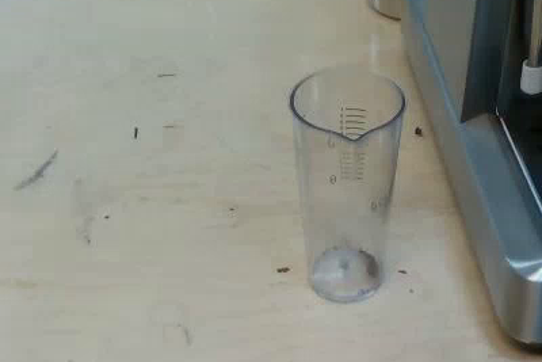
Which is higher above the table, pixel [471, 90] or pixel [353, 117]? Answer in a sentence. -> Pixel [353, 117] is higher.
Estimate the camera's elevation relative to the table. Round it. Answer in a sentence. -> It's 32 centimetres up.
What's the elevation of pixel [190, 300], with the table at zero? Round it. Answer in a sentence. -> Its height is 0 centimetres.
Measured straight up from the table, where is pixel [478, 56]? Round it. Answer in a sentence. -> Its height is 9 centimetres.
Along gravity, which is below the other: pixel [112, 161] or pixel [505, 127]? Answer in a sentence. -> It's pixel [112, 161].
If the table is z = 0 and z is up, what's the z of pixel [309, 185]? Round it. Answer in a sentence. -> Its height is 7 centimetres.
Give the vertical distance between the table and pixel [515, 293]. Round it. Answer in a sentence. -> It's 4 centimetres up.
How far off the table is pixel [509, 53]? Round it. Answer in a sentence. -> Its height is 9 centimetres.
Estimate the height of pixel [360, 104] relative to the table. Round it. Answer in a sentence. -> Its height is 10 centimetres.
